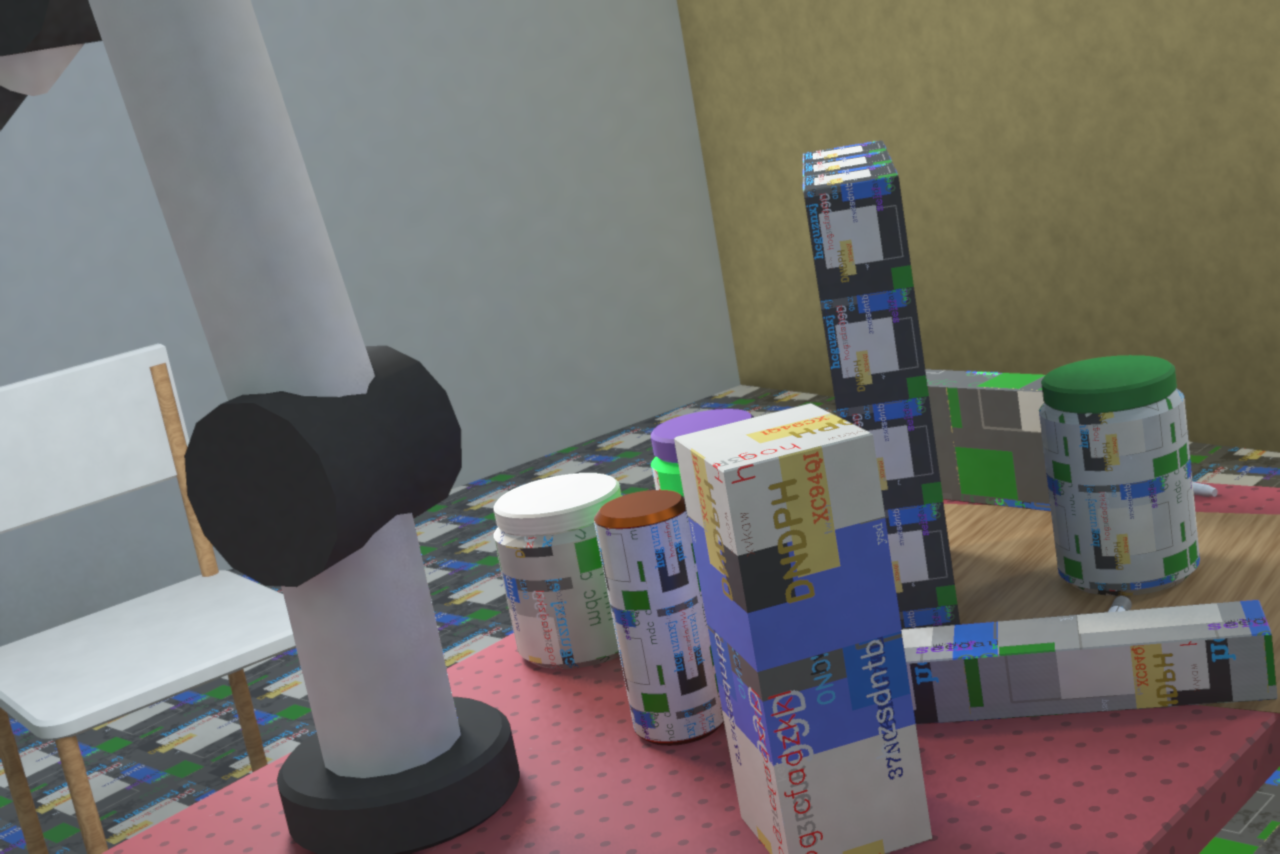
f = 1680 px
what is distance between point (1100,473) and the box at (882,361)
About 163 mm
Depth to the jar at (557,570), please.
About 1037 mm
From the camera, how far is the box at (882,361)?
About 934 mm
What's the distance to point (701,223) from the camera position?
About 5201 mm
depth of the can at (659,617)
About 904 mm
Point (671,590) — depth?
About 902 mm
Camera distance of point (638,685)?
About 922 mm
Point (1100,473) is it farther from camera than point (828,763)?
Yes
